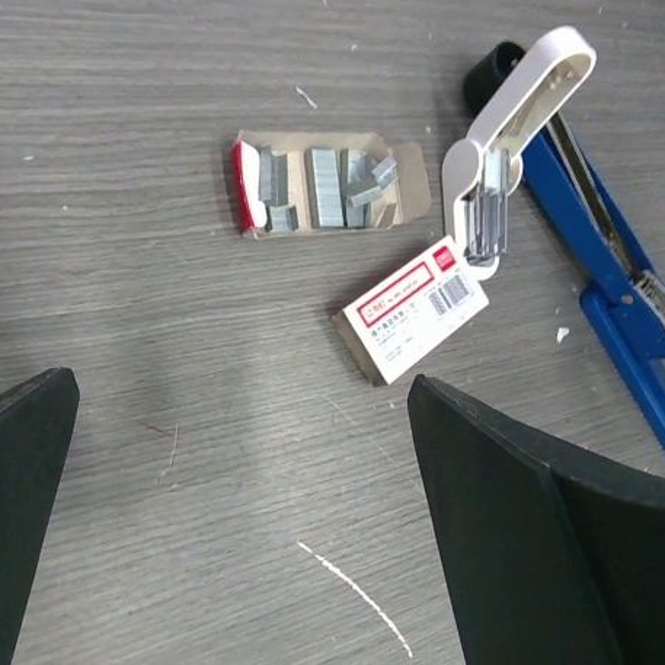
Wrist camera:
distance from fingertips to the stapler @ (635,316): 0.252 metres
